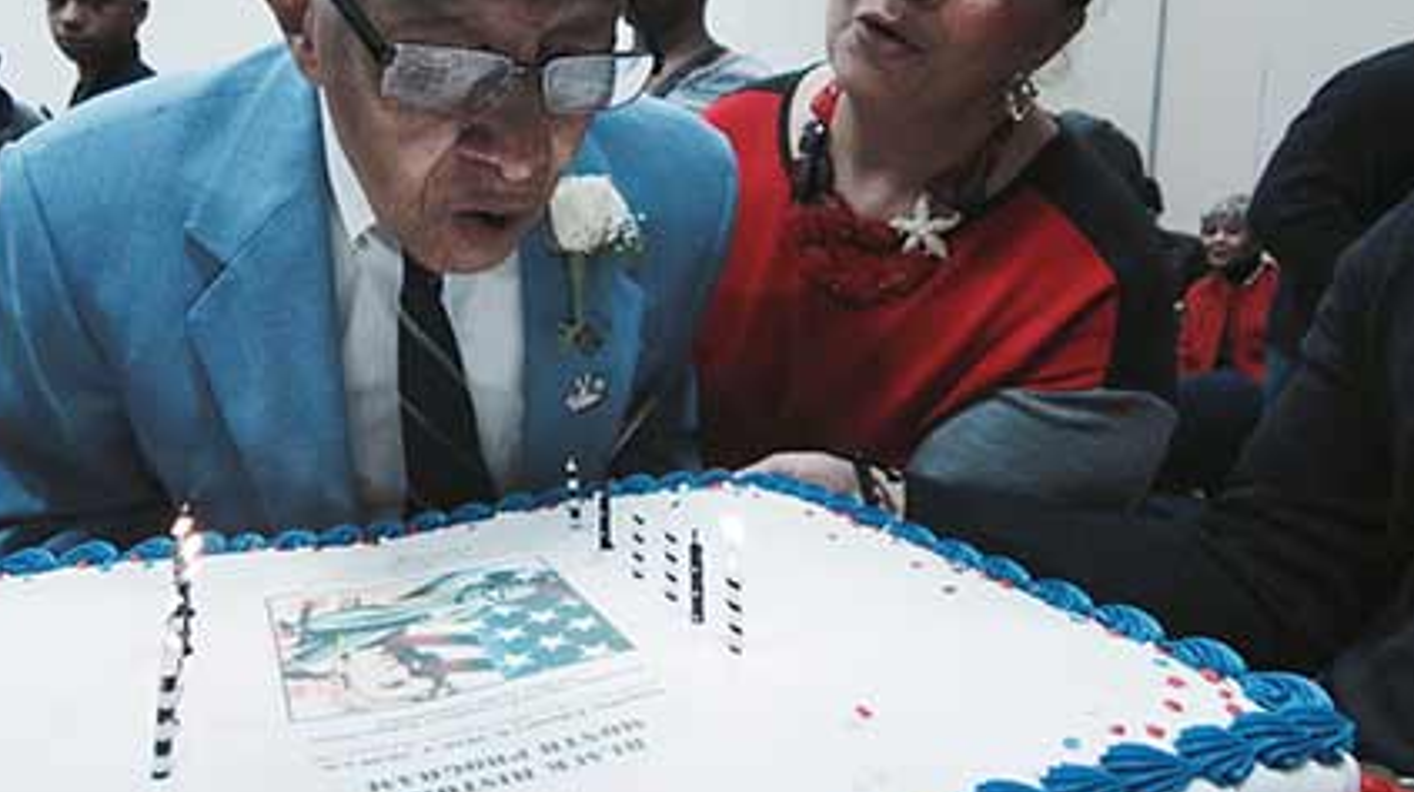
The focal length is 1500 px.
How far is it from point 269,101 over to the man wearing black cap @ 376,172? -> approximately 146 millimetres
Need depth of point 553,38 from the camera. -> approximately 766 millimetres
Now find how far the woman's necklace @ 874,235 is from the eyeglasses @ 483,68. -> approximately 419 millimetres
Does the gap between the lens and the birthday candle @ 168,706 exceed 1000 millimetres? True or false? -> false
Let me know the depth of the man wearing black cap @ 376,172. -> approximately 825 millimetres
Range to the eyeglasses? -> approximately 758 millimetres
